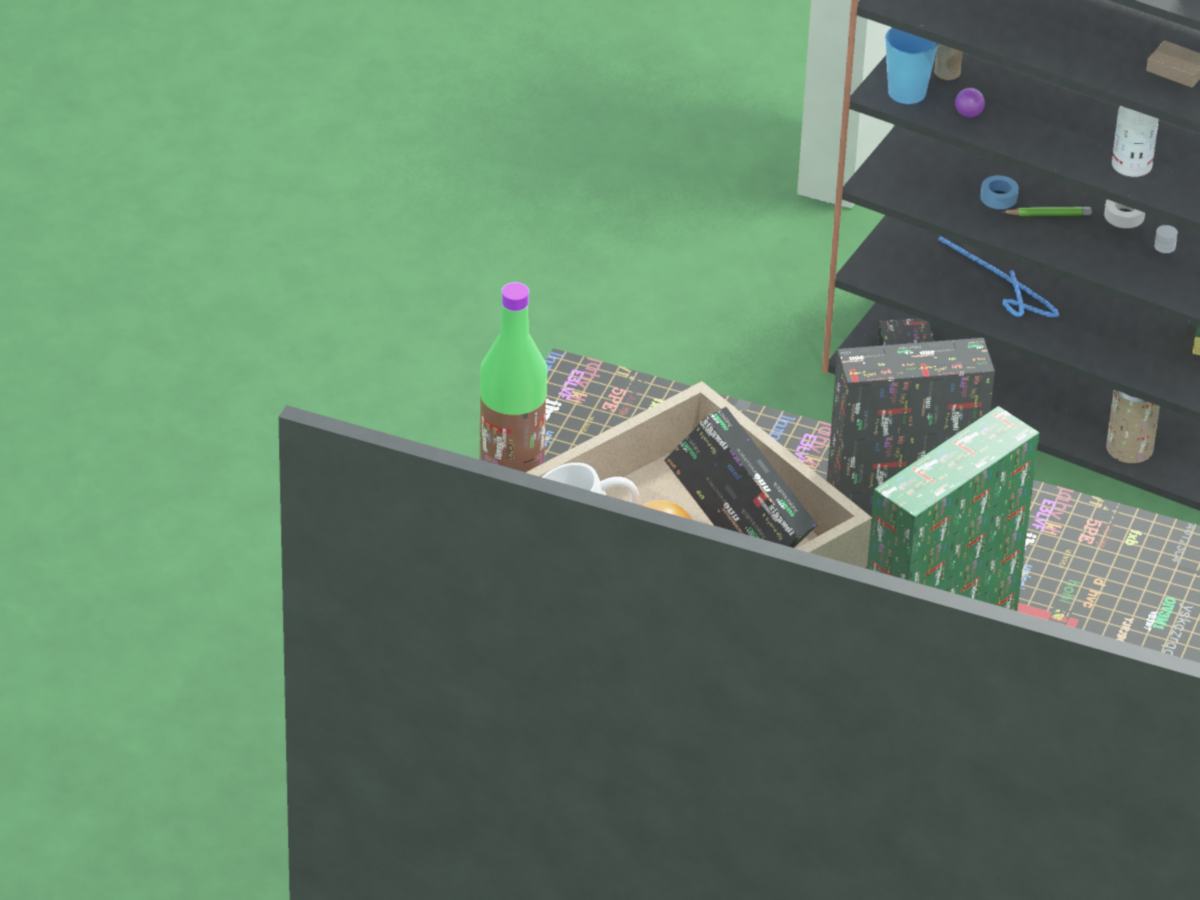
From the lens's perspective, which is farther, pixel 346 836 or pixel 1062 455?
pixel 1062 455

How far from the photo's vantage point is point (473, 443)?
21.325 ft

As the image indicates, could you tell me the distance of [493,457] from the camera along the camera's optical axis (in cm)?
531.1

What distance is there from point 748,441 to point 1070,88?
1.082 meters

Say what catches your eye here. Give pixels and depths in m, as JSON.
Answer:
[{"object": "bottle", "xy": [513, 390], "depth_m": 5.235}]

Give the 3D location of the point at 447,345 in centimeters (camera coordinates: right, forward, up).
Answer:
(-22.0, 665.9, 15.1)

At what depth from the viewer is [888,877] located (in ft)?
15.783

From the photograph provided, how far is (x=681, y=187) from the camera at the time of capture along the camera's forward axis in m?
6.951

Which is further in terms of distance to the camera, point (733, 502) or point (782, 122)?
point (782, 122)

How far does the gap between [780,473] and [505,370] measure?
14.07 inches

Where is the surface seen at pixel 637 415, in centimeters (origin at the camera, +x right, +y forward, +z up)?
(4.4, 537.9, 4.0)

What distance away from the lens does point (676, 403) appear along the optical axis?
17.705ft

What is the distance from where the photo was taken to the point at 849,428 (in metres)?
5.258

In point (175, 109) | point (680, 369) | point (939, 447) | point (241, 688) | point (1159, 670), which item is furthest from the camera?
point (175, 109)

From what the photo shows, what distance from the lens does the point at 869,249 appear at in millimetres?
6578

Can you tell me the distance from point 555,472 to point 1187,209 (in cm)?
126.6

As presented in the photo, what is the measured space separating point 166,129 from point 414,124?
377mm

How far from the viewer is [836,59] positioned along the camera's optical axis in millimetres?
6754
